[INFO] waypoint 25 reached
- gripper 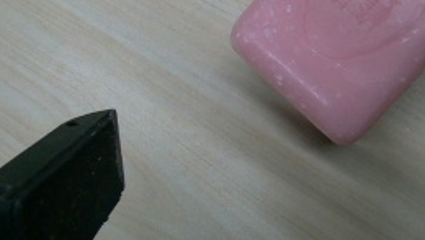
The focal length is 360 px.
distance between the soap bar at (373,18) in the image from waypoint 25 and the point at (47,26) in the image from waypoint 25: 135 millimetres
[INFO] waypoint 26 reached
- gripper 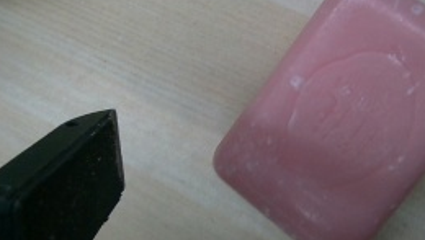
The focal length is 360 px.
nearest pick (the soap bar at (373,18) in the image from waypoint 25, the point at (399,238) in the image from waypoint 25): the soap bar at (373,18) in the image from waypoint 25
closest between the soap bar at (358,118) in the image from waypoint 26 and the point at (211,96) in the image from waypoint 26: the soap bar at (358,118) in the image from waypoint 26
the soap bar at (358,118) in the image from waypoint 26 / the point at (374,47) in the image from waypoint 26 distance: 20 millimetres
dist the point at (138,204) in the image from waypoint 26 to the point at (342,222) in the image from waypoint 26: 87 millimetres
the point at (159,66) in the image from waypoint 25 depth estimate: 147 millimetres
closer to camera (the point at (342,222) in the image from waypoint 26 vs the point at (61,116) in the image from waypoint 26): the point at (342,222) in the image from waypoint 26
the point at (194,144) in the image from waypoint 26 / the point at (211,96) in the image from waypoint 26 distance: 20 millimetres
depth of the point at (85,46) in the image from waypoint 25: 157 millimetres
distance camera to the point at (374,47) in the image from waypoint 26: 91 millimetres
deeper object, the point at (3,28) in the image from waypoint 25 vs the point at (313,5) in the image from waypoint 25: the point at (3,28) in the image from waypoint 25
